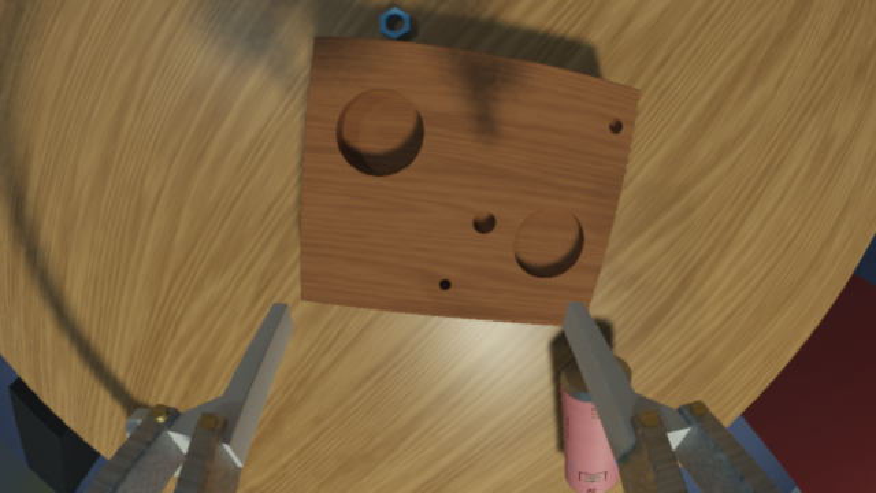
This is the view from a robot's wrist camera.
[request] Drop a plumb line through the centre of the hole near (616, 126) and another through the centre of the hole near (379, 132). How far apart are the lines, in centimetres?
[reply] 12
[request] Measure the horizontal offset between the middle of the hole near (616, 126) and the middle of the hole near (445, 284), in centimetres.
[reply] 12
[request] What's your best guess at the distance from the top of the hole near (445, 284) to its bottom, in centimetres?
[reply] 1
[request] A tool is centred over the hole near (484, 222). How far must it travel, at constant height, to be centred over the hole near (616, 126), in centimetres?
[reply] 8
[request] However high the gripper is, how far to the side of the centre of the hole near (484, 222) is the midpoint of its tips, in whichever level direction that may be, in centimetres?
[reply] 3
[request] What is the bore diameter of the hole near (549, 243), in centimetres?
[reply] 4
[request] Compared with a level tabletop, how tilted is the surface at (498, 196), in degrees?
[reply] 0
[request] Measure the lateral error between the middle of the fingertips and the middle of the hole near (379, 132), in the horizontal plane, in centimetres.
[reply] 6
